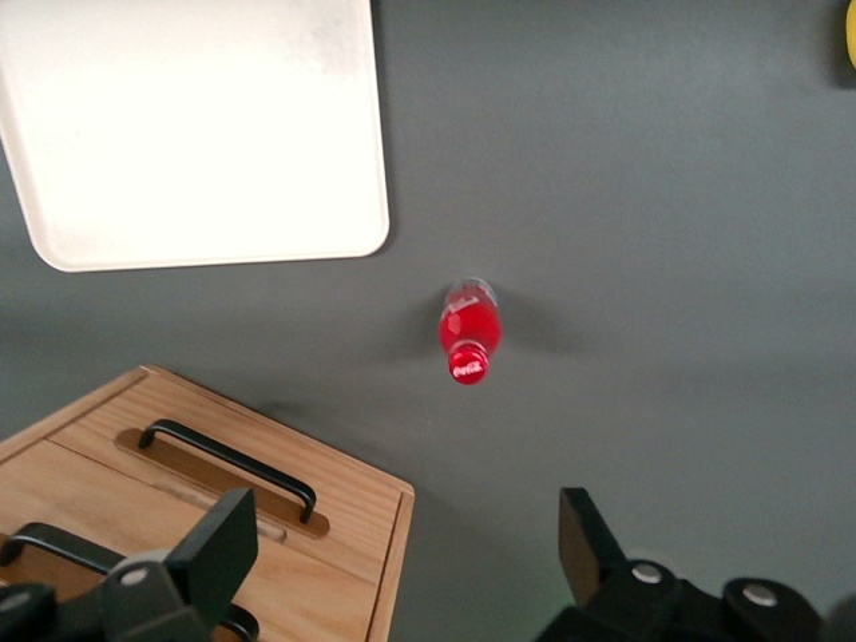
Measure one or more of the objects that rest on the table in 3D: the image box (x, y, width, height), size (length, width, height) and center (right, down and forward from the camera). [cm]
1. red bottle: [439, 278, 63, 107]; [4.8, 4.2, 18.3]; [3.6, -0.4, 44.3] cm

